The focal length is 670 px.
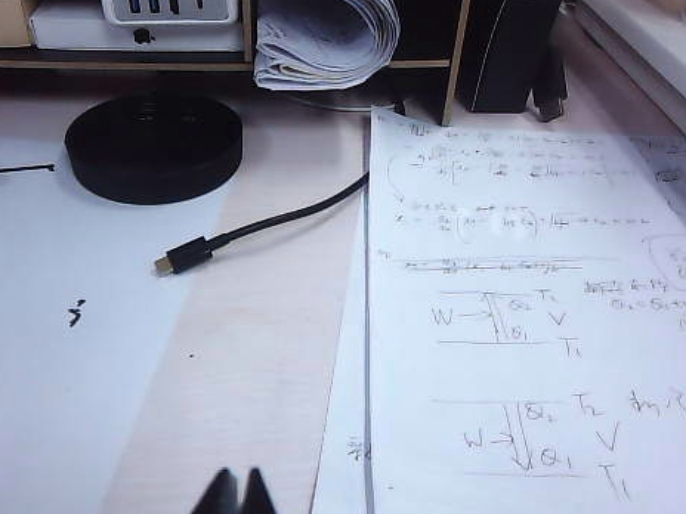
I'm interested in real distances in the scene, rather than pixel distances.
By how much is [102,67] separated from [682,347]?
13.53 inches

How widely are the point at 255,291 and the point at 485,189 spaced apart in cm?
15.3

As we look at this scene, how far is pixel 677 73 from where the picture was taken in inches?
15.93

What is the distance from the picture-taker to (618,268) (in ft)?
1.102

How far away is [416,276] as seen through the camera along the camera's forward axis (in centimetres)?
32.0

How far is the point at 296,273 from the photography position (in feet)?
1.046

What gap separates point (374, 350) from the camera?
281 mm

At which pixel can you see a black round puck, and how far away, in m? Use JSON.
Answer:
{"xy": [154, 146], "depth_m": 0.384}

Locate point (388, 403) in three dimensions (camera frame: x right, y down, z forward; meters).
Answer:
(0.017, 0.055, 0.259)

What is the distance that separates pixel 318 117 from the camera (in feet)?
1.448

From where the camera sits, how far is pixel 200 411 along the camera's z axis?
255mm

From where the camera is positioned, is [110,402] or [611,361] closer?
[110,402]

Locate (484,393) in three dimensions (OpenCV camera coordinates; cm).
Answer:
(5.4, 5.3, 26.8)

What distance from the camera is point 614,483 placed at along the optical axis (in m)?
0.242

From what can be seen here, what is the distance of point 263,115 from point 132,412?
0.242m

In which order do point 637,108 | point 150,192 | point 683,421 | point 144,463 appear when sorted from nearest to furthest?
point 144,463 → point 683,421 → point 150,192 → point 637,108

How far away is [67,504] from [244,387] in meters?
0.073

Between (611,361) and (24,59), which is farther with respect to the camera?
(24,59)
